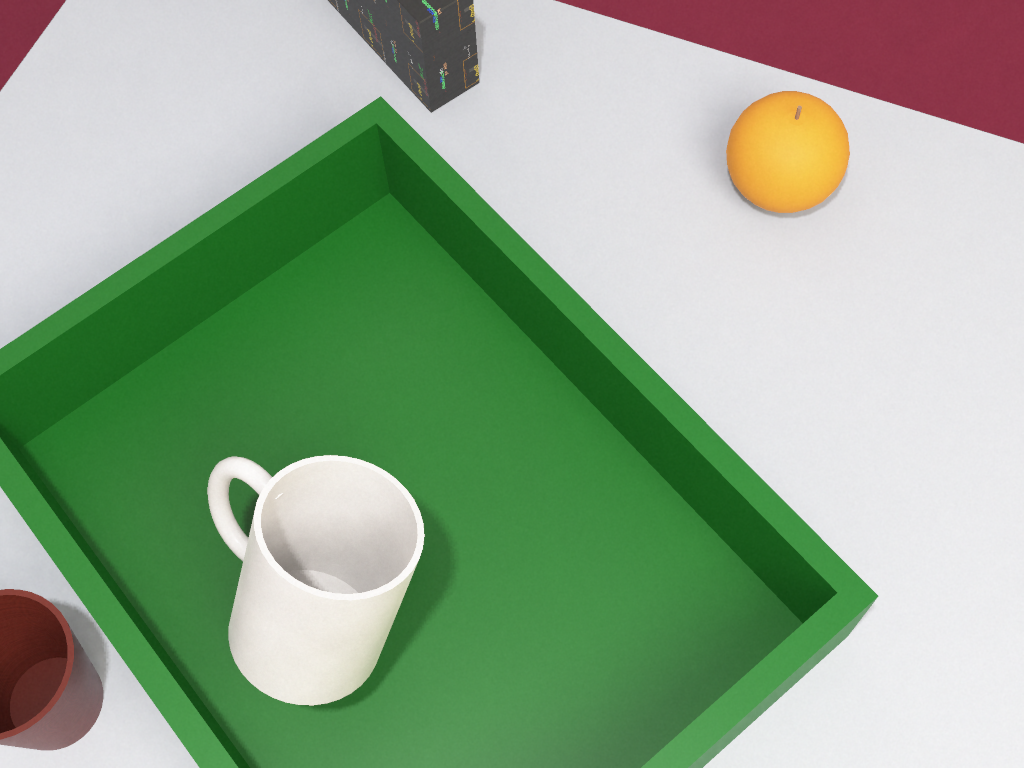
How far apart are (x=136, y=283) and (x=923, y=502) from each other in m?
0.455

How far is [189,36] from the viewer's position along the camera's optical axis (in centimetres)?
90.3

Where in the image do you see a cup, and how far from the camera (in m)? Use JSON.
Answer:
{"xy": [41, 676], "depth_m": 0.708}

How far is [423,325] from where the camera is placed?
79.6 centimetres

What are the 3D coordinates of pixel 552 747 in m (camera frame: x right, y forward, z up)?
(0.021, 0.685, -0.189)

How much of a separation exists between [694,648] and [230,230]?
0.348 m

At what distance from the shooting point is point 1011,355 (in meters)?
0.781

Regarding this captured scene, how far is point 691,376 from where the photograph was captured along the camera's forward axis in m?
0.780

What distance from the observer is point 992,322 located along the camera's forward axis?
0.791 meters

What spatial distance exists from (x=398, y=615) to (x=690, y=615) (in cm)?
15.8

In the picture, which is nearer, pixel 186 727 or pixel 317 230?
pixel 186 727

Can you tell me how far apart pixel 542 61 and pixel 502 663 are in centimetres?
40.8

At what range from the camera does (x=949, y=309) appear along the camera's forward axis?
0.795 m

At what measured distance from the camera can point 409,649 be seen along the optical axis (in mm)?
710

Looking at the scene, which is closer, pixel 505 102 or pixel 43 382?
pixel 43 382

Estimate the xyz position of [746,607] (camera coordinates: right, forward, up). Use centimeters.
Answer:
(12.7, 71.5, -12.1)

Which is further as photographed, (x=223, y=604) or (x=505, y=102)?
(x=505, y=102)

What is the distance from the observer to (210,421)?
77.2cm
